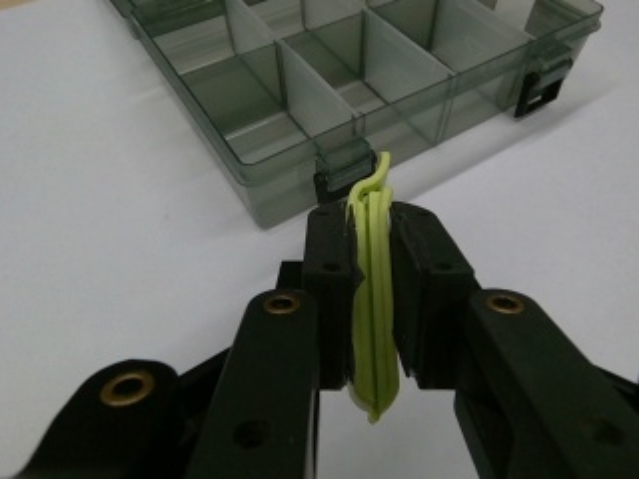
Please tell me whether the spot at pixel column 554, row 308 or the spot at pixel column 156, row 228 is farther from the camera.
The spot at pixel column 156, row 228
Is the spot at pixel column 500, row 238 farther from the camera than the spot at pixel column 126, row 154? True or false?
False
How far into the scene is the spot at pixel column 274, row 70, counting from the camera? Answer in inches. Roughly is fine.
8 inches
distance from camera to the spot at pixel column 488, row 36? Answer in inches. Roughly is fine.
8 inches
The spot at pixel column 156, row 228 to the spot at pixel column 554, row 308, how far? Answer in inches. Roughly is fine.
6 inches
